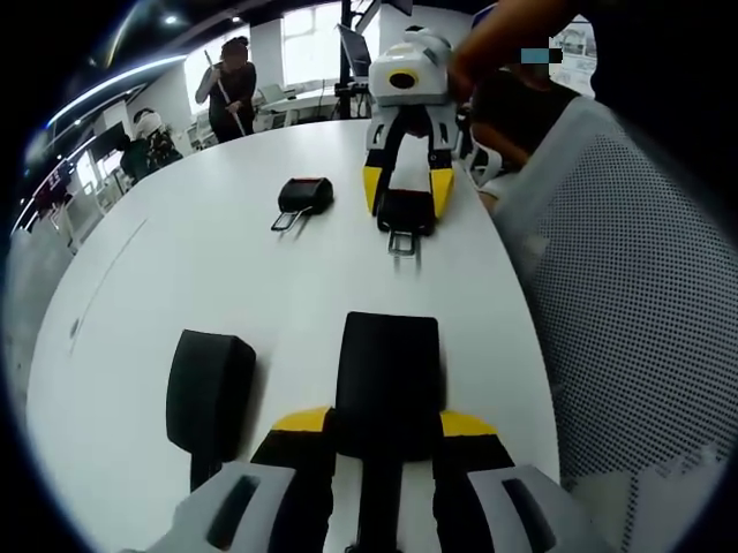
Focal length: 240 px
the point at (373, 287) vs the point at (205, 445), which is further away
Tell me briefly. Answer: The point at (373, 287), I'd say.
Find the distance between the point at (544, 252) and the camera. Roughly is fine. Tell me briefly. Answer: 7 inches from the camera.
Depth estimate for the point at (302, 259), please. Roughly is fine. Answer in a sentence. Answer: It's roughly 8 inches from the lens.
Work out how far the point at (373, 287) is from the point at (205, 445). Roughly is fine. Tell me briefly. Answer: Around 6 inches.
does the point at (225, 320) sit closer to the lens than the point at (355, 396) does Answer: no
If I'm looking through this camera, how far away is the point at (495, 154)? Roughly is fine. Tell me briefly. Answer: Roughly 25 inches from the viewpoint.
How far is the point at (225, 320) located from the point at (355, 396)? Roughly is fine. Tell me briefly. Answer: Best guess: 5 inches.
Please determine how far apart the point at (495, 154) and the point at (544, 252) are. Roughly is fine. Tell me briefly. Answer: 26 inches
